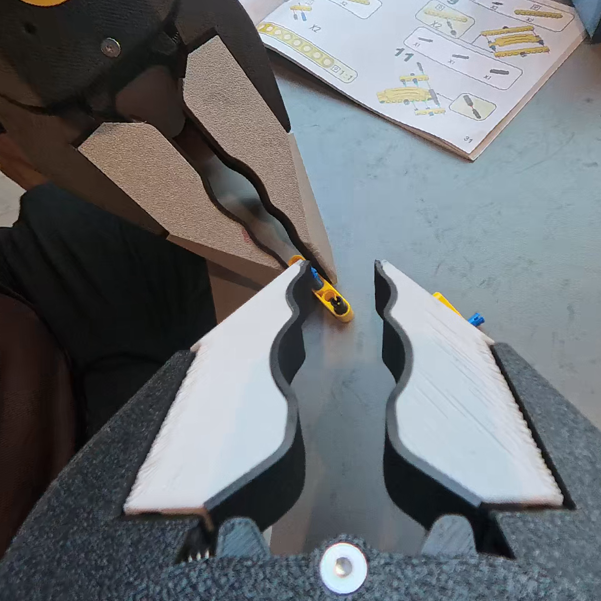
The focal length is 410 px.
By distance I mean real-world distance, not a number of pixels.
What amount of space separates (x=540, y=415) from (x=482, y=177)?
0.15m

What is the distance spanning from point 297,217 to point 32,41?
0.10 meters

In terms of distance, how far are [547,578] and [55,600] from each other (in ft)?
0.20

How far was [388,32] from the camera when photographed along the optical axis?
24.3 cm

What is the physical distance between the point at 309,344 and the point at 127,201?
0.291ft

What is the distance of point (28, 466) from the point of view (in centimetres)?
25.6

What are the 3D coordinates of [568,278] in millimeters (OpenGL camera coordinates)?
(114, 10, -160)

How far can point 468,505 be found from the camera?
0.197 ft

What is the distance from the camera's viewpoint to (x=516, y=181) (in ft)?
0.61

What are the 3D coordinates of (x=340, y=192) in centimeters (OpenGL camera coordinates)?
(2.2, 5.6, -20.9)

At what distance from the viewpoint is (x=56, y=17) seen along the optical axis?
0.14 m

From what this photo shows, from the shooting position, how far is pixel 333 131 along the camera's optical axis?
0.23 m

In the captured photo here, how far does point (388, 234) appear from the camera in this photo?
19.1 centimetres

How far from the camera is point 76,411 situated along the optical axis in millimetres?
302

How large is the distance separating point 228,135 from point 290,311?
8.4cm

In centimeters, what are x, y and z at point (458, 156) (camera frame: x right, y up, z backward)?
(8.2, 7.4, -20.1)

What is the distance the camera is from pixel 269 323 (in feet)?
0.34
